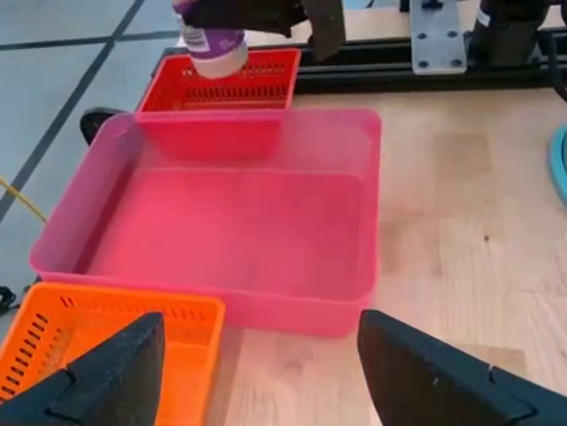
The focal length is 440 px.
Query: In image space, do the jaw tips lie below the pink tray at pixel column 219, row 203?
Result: Yes.
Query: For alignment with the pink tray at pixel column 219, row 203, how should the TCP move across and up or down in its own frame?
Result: Left: 0.4 inches; down: 1.9 inches.
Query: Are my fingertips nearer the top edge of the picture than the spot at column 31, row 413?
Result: Yes.
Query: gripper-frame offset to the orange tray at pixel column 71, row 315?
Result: Left: 5.0 inches; down: 4.4 inches; forward: 8.3 inches.
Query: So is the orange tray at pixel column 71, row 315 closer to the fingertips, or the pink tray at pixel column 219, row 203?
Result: The orange tray.
